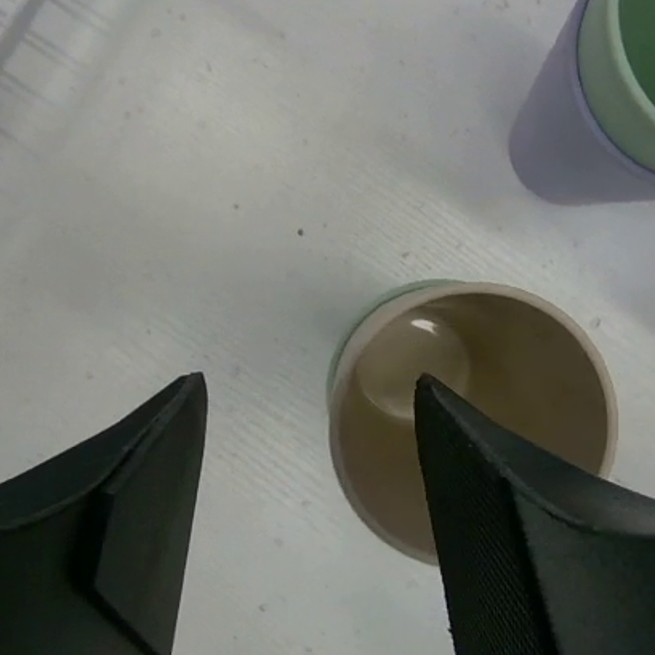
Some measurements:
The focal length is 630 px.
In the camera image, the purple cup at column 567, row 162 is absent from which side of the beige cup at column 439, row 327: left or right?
left
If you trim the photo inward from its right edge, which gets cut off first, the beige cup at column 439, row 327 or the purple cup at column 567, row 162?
the purple cup
